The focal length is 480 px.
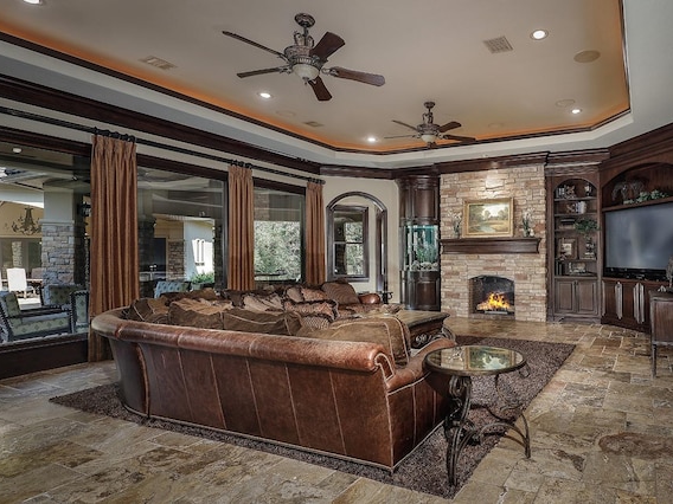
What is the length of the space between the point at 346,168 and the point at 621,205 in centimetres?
484

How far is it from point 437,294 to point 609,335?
3258mm

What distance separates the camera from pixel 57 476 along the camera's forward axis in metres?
2.72

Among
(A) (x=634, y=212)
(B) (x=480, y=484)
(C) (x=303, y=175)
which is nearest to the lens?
(B) (x=480, y=484)

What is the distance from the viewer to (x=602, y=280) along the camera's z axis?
796 centimetres

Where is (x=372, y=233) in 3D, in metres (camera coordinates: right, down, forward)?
(0.74, -0.38, 9.71)

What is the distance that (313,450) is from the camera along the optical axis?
9.33 ft

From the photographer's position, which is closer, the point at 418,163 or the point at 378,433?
the point at 378,433

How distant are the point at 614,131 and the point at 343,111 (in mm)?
3934

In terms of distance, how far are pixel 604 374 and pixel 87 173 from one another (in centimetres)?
608

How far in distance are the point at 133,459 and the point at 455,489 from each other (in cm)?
191

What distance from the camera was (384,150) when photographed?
901 cm

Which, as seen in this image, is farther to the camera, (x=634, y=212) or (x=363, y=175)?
(x=363, y=175)

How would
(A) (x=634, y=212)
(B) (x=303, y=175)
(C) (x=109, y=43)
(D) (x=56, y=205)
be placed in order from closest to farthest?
1. (C) (x=109, y=43)
2. (D) (x=56, y=205)
3. (A) (x=634, y=212)
4. (B) (x=303, y=175)

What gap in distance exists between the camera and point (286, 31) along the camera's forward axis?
426 cm

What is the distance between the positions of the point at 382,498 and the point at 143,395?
2.03 metres

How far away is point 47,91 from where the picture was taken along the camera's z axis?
197 inches

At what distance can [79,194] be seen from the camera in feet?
18.8

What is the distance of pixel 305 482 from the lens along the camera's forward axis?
2584 millimetres

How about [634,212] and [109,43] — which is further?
[634,212]

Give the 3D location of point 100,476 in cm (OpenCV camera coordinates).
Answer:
(-133, 126, 271)

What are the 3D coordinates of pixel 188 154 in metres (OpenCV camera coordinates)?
(-2.06, -1.37, 6.70)

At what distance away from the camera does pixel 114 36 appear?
436 cm
